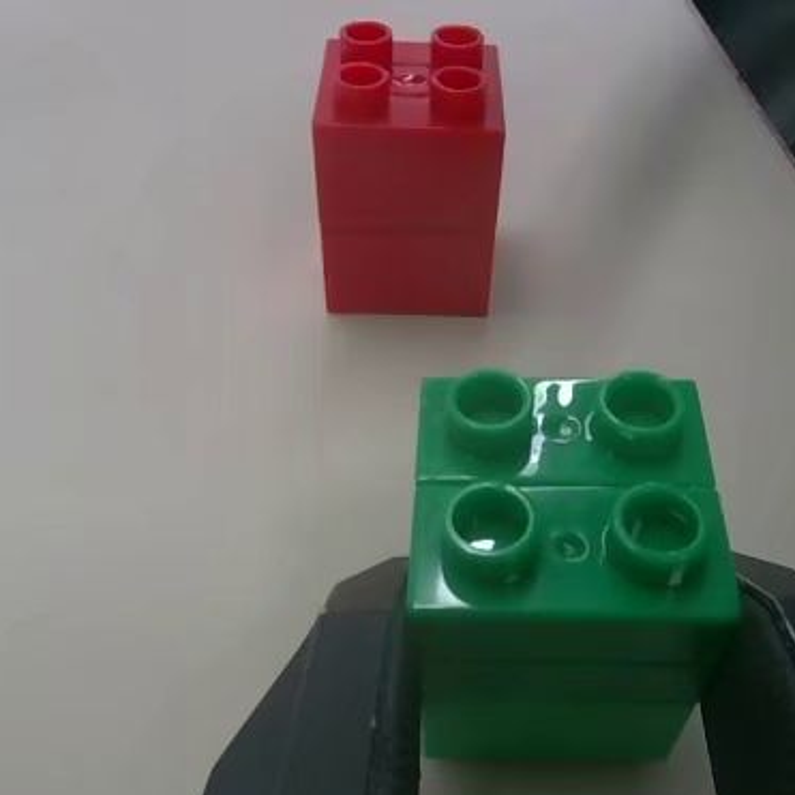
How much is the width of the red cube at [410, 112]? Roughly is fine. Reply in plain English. I'd say 33 mm.
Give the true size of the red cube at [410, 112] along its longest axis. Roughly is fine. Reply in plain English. Roughly 50 mm at its longest.
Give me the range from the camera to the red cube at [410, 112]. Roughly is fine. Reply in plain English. I'd say 148 mm.
